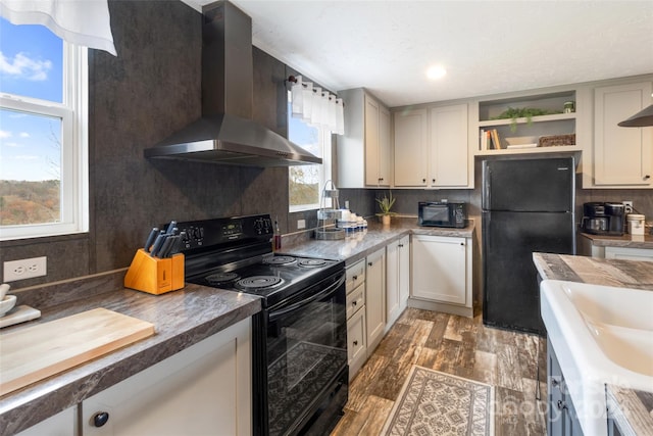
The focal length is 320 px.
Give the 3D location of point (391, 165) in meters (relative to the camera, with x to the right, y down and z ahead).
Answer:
(0.82, -0.65, 3.97)

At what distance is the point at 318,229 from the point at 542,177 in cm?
205

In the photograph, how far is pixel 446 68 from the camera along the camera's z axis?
2721 millimetres

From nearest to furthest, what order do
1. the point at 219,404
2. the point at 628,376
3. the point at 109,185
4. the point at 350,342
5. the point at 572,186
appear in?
the point at 628,376 → the point at 219,404 → the point at 109,185 → the point at 350,342 → the point at 572,186

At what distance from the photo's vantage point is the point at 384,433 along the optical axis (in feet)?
5.68

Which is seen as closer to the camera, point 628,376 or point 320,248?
point 628,376

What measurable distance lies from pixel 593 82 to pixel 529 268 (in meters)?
1.88

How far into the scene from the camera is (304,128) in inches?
114

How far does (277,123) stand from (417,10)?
3.89ft

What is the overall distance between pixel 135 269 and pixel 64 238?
275mm

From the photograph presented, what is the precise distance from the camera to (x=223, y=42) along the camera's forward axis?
173cm

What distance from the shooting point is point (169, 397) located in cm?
97

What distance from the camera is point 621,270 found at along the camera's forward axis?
1558mm

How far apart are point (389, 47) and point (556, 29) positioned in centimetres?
108

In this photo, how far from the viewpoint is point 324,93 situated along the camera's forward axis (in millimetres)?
2865

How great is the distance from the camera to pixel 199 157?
1.63 metres

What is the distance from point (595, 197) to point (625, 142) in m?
0.57

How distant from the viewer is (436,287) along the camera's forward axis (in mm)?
3404

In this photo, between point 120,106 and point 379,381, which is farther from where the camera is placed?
point 379,381

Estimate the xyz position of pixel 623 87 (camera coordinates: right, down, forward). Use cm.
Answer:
(273, -120, 290)

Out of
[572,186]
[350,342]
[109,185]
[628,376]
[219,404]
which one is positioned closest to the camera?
[628,376]

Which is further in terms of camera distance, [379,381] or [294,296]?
[379,381]

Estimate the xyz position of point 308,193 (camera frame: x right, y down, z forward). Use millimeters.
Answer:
(-166, -227, 2930)
